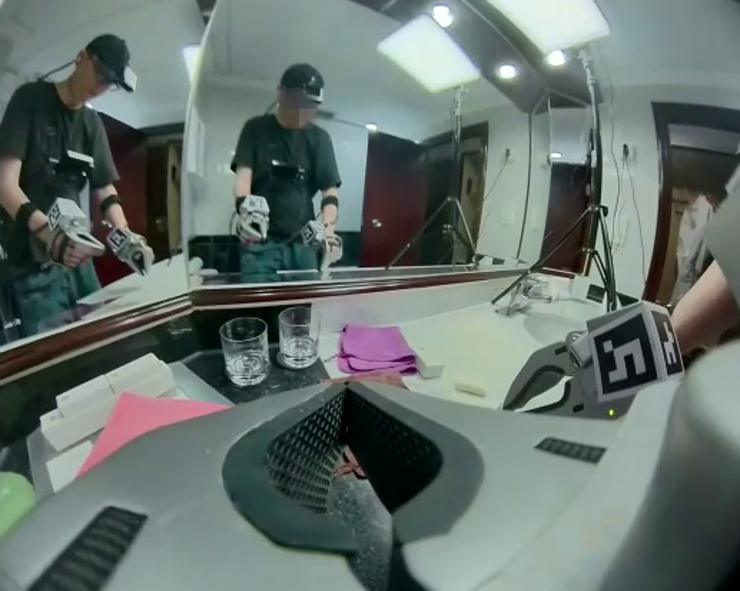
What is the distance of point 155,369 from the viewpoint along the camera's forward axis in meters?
0.200

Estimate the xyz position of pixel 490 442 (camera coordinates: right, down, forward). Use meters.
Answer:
(0.035, 0.043, 0.054)

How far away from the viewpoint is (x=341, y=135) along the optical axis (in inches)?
66.51

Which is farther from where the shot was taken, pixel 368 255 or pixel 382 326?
pixel 368 255

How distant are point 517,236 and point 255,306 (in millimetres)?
1645

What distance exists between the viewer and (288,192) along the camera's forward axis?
887 millimetres

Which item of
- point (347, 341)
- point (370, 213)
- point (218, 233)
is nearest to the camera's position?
point (347, 341)

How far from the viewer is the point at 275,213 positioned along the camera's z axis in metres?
0.896

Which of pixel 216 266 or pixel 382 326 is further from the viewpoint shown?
pixel 216 266

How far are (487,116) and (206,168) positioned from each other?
2.227 m

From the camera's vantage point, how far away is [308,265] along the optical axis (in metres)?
1.057

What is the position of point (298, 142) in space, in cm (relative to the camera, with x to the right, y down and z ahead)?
(-32.3, -71.4, 82.6)

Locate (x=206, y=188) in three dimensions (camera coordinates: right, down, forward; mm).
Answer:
(-1194, -777, 1208)

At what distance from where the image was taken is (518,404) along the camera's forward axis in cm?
23.2

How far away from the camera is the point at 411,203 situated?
2052 millimetres

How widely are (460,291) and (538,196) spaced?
117.6cm

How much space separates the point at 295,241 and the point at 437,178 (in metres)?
1.721

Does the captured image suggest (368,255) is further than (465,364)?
Yes

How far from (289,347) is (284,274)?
668mm

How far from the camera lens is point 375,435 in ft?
0.285

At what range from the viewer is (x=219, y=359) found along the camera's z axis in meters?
0.351

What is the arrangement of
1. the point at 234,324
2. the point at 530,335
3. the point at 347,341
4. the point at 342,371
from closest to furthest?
1. the point at 234,324
2. the point at 342,371
3. the point at 347,341
4. the point at 530,335

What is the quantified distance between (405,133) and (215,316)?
93.57 inches
